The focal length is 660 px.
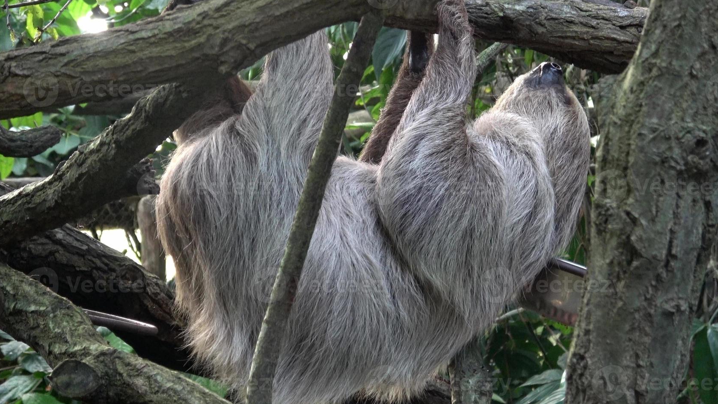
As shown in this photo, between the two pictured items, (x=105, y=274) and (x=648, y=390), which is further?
(x=105, y=274)

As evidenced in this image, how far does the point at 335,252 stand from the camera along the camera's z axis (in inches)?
160

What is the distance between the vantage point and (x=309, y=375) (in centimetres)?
419

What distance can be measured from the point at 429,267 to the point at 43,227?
95.9 inches

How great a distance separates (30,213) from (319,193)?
239cm

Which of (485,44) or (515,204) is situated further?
(485,44)

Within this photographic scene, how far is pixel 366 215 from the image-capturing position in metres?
4.26

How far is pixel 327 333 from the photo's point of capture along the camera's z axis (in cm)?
409

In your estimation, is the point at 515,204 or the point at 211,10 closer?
the point at 211,10

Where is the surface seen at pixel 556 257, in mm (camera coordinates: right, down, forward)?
(1369, 388, 4577)

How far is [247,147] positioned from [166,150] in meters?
4.35

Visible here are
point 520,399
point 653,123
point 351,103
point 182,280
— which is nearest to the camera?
point 653,123

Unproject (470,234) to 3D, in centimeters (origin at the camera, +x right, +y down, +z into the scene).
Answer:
(70, 21, 414)

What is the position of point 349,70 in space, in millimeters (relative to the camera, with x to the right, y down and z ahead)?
(-34, -489, 2446)

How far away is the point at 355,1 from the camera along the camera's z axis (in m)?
2.54

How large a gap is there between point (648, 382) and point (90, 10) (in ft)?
23.5

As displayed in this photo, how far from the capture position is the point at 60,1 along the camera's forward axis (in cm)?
700

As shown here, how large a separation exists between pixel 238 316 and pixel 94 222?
4.34 m

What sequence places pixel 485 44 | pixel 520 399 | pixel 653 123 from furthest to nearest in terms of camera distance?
1. pixel 485 44
2. pixel 520 399
3. pixel 653 123

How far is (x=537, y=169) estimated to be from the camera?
179 inches

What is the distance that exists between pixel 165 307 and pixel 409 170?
7.04ft

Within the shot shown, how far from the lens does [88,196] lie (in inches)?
155

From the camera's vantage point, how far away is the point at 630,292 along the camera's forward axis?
2024mm
